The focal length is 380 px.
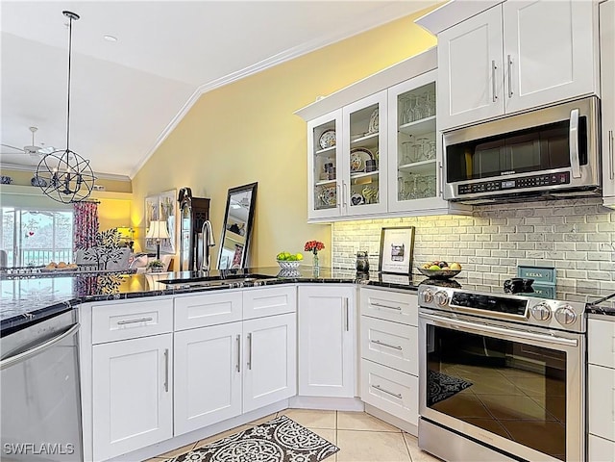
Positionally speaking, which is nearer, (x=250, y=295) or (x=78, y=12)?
(x=250, y=295)

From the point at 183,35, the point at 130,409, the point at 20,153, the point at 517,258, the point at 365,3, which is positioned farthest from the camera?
the point at 20,153

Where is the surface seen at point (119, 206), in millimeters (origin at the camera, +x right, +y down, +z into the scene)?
(-4664, -608, 9555)

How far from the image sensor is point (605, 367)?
1.52m

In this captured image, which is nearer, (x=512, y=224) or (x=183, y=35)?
(x=512, y=224)

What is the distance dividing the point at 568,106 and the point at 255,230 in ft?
11.1

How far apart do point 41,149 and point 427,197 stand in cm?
634

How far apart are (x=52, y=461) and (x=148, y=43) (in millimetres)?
4053

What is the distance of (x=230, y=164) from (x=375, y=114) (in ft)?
8.91

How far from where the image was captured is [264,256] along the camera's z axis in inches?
175

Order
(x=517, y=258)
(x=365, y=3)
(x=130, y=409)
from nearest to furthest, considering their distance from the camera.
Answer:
1. (x=130, y=409)
2. (x=517, y=258)
3. (x=365, y=3)

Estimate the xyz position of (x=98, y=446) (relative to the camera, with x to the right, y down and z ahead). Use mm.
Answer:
(-1011, 1039, 1861)

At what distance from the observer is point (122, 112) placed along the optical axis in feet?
21.5

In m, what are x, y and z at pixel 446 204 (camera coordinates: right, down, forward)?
(0.87, -0.17, 2.42)

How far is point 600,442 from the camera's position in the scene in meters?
1.54

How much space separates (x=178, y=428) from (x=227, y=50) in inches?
148

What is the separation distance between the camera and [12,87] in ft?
18.2

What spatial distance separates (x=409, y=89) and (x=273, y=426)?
242cm

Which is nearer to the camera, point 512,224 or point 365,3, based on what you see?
point 512,224

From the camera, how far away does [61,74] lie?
211 inches

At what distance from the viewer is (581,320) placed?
157cm

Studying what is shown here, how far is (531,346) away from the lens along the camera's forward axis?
5.65ft

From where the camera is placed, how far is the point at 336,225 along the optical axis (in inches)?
140
